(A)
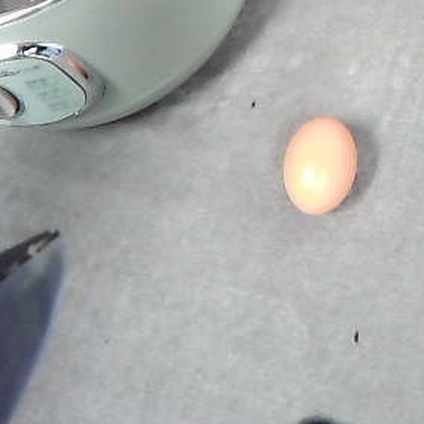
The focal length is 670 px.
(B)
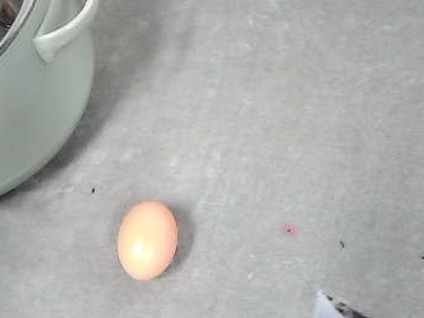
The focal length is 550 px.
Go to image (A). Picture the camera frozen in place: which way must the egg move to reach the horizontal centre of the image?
left
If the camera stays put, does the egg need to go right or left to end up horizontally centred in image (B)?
right
